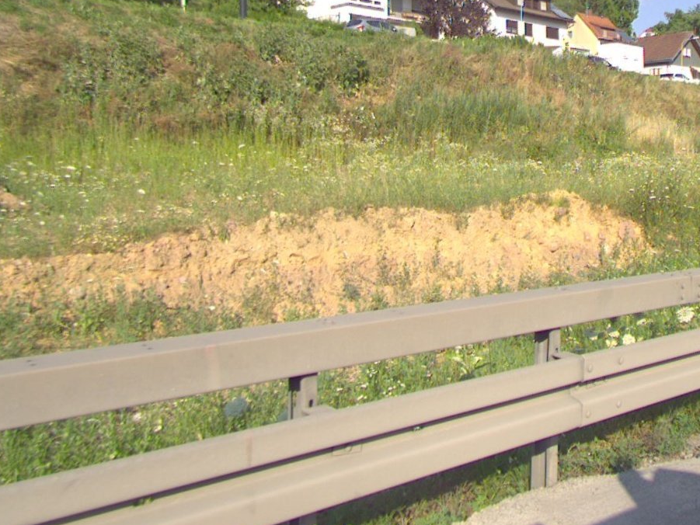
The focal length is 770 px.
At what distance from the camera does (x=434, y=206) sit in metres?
11.1

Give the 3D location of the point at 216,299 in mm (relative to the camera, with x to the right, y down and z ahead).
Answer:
(-1394, 364, 8550)

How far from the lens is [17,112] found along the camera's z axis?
18.4 meters

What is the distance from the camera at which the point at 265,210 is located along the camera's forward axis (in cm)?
1008

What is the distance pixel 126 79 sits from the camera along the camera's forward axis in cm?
2225

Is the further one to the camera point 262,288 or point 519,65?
point 519,65

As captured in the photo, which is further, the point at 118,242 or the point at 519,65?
the point at 519,65

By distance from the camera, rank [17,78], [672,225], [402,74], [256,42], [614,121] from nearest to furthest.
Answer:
[672,225] → [17,78] → [256,42] → [402,74] → [614,121]

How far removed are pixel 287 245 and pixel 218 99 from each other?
15.9 m

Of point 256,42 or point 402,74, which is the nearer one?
point 256,42

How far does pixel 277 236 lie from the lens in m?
9.28

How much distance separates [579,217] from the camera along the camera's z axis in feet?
38.2

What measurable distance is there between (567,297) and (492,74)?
2483 centimetres

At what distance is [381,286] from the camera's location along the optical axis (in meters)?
9.58

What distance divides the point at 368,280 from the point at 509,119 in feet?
63.7

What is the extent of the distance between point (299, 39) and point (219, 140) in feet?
27.2

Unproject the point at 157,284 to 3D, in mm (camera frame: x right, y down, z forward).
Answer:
(-1931, 201, 8237)

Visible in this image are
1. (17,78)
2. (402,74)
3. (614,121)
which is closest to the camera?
(17,78)

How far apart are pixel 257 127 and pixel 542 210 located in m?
11.4

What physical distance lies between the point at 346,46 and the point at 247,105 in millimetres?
7811

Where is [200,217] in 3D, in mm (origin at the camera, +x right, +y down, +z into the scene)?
(-1698, -512, 9129)

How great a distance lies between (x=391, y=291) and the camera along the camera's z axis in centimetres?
951

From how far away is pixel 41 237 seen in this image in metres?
8.69
